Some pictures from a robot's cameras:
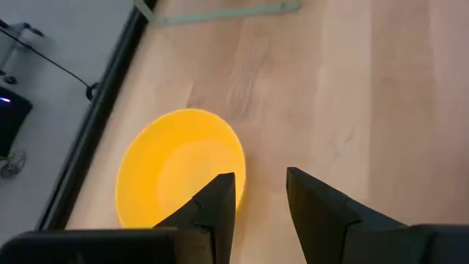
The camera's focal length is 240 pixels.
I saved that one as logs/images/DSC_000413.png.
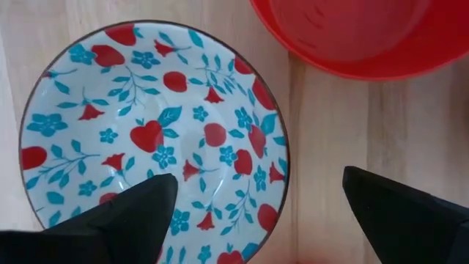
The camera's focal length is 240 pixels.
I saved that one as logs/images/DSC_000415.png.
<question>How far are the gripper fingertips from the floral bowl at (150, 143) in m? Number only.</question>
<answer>0.074</answer>
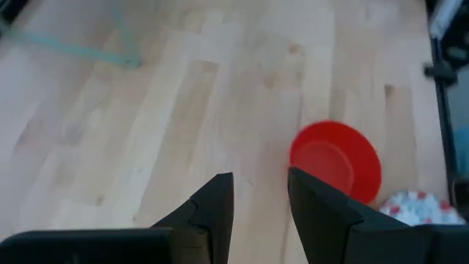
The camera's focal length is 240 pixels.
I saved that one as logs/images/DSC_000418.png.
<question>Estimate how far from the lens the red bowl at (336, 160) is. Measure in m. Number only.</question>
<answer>0.340</answer>
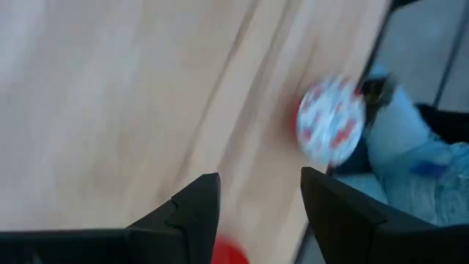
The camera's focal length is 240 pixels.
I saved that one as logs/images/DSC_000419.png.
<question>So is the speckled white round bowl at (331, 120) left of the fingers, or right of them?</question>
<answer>right</answer>
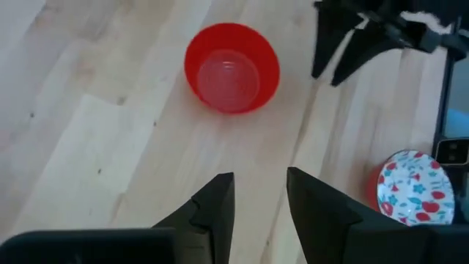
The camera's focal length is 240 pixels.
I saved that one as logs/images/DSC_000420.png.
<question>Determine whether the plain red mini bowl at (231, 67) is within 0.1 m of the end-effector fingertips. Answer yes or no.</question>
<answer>no</answer>
